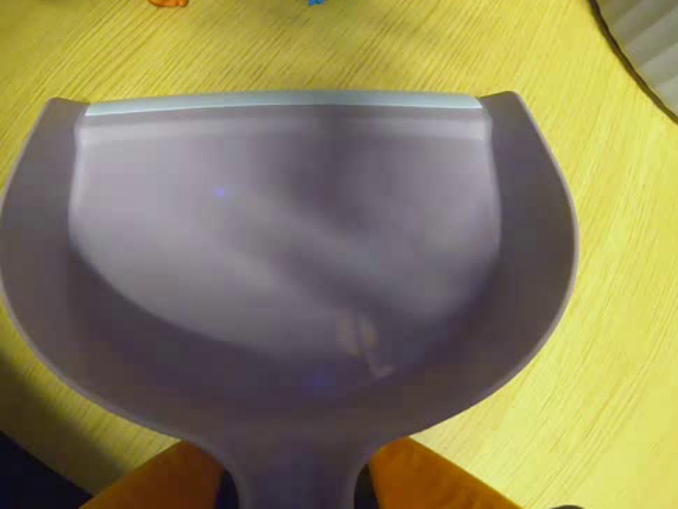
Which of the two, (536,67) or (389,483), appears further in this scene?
(536,67)

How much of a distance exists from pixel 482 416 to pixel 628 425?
0.096 metres

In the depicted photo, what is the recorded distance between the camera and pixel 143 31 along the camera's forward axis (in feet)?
0.605

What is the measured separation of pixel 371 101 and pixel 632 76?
0.181m

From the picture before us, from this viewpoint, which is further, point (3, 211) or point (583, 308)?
point (583, 308)

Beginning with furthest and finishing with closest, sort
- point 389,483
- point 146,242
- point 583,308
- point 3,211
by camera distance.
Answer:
point 583,308 → point 146,242 → point 3,211 → point 389,483

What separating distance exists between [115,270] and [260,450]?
102 mm

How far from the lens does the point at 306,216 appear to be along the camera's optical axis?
17.6cm

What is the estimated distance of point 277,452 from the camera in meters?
0.111

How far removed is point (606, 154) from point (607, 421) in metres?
0.160

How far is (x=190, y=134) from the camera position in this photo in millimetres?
174

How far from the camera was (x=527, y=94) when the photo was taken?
7.99 inches

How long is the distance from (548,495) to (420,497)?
0.152m

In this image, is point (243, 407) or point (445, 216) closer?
point (243, 407)

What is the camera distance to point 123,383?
13.0cm

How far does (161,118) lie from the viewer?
0.171 metres

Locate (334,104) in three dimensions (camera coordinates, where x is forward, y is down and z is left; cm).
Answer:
(17.5, -7.0, 0.1)

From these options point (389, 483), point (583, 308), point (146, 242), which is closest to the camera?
point (389, 483)

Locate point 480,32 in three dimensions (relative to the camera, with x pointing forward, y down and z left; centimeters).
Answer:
(20.3, -13.1, -7.9)

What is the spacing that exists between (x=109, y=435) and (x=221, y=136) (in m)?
0.162

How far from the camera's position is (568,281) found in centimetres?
13.6

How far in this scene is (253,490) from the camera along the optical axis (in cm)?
9.8

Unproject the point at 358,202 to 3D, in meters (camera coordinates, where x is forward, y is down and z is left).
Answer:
(0.178, -0.024, -0.008)
